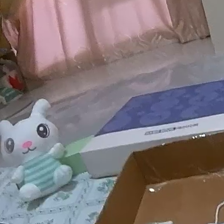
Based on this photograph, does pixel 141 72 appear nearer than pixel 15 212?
No

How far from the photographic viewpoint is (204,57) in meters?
1.270

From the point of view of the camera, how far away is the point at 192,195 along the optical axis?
0.427 m

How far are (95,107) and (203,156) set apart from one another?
67.8cm

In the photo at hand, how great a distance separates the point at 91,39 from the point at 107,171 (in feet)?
5.610

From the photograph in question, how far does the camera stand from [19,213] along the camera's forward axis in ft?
1.923

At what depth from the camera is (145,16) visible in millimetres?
2053

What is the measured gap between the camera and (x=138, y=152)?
1.597ft

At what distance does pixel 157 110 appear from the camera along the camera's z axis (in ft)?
2.107

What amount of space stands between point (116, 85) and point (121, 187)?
89.1 centimetres

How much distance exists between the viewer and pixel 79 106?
3.923 feet

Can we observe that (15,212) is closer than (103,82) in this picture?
Yes

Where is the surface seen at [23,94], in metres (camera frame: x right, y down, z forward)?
(-0.639, -0.138, 2.238)

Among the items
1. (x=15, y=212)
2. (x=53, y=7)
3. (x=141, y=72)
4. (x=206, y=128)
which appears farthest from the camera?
(x=53, y=7)

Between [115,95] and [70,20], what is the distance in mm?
1253

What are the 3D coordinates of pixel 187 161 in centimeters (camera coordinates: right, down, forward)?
(11.3, 7.4, 46.6)

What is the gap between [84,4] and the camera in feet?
6.943
